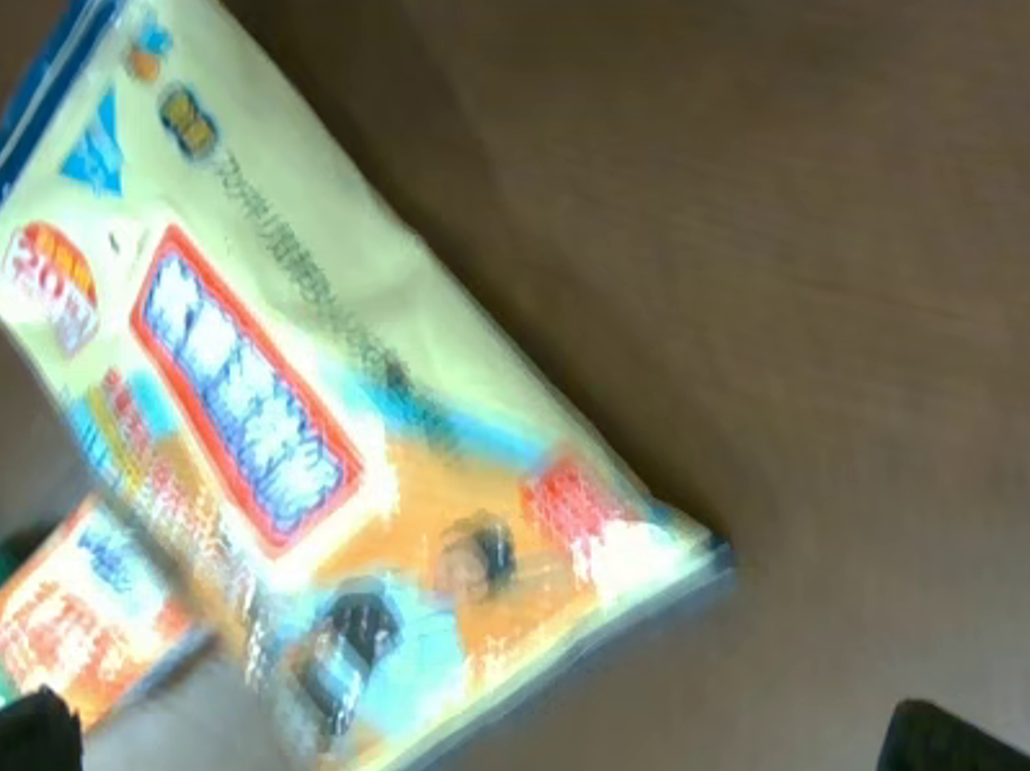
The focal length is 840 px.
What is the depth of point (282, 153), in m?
0.207
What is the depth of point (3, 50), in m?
0.283
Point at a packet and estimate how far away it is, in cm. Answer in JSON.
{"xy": [406, 522], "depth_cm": 20.6}
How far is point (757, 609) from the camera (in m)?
0.207
